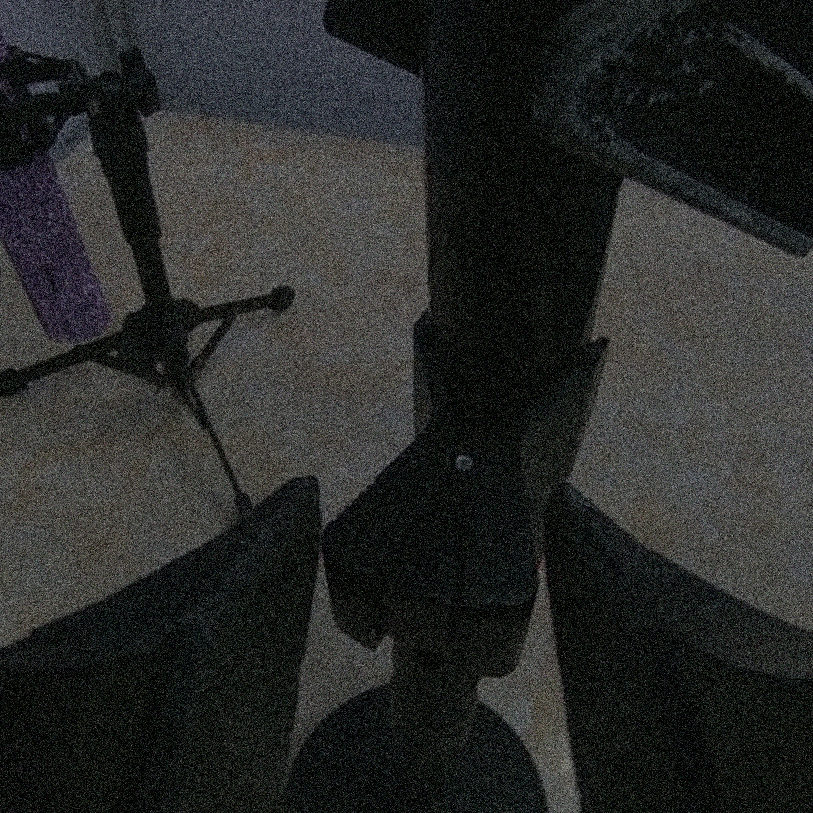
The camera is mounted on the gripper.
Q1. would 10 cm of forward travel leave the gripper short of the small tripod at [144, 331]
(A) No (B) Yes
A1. B

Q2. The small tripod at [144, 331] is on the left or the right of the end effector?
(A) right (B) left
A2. B

